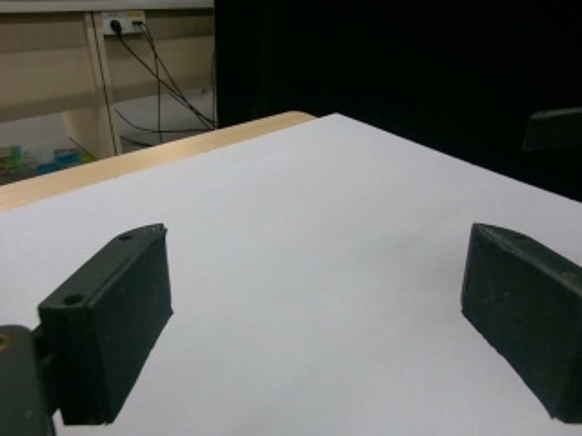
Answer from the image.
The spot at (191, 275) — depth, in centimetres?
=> Close to 39.1 centimetres.
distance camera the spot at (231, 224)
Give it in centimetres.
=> Estimated at 45.6 centimetres.
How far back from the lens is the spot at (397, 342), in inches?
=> Depth: 11.1 inches.
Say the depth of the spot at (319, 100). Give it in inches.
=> About 57.2 inches.
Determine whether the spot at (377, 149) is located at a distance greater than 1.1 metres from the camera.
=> no
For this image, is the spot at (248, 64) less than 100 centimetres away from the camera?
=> no
